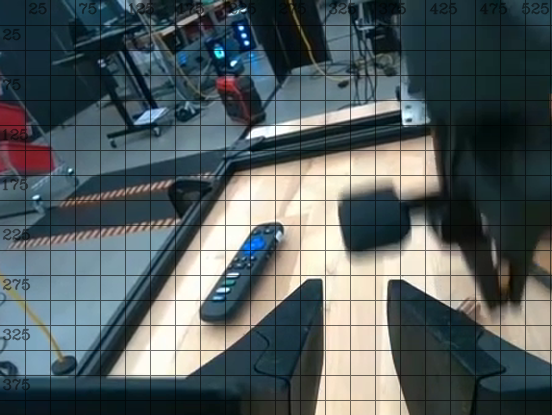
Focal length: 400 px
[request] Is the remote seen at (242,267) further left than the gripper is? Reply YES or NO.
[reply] YES
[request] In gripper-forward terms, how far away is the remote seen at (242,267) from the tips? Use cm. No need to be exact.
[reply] 27
